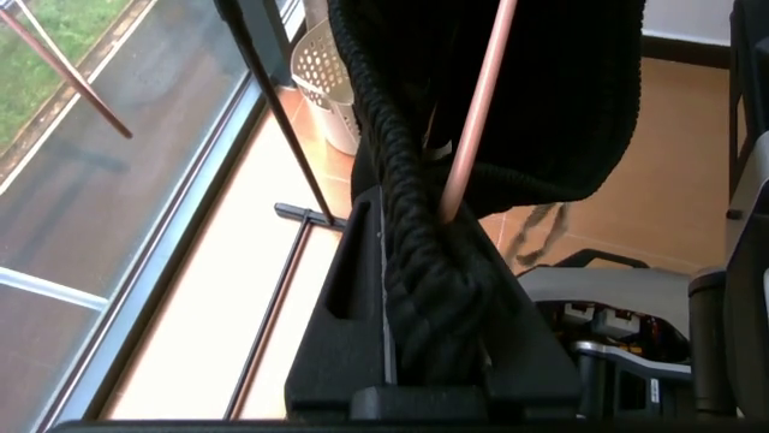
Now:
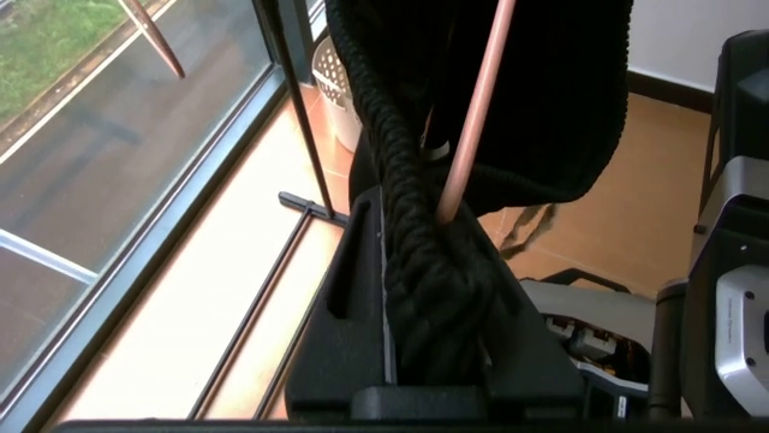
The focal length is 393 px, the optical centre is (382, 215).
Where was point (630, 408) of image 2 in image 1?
[663, 390]
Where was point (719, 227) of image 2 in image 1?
[757, 213]
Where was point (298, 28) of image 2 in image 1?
[272, 30]
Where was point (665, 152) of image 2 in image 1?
[666, 113]
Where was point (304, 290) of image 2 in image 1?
[313, 299]
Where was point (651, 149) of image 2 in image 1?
[652, 112]
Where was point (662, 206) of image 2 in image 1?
[670, 170]
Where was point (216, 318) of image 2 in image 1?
[228, 338]
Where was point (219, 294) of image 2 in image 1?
[227, 313]
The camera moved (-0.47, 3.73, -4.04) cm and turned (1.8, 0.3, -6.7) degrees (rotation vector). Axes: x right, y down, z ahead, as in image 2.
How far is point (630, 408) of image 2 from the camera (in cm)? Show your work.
Same point in image 1: (663, 390)
Lens distortion: small
With the camera's turn undone = (663, 390) rotated by (-1.8, -0.3, 6.7) degrees = (641, 436)
Disparity in y = 436 - 408 = 28 px
Pixels from centre = 436 - 215 = 221 px
Depth = (focal length · move down - pixels from centre · move ahead) / disparity = (393 · 3.73 - 221 · (-4.04)) / 28 = (1465.89 - (-892.84)) / 28 = 2358.73 / 28 = 84.2 cm
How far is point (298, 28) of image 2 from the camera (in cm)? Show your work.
Same point in image 1: (272, 30)
Lens distortion: small
With the camera's turn undone = (272, 30) rotated by (-1.8, -0.3, 6.7) degrees = (293, 33)
Disparity in x = 293 - 298 = -5 px, too small to triangulate
Estimated depth ≈ 141.3 cm
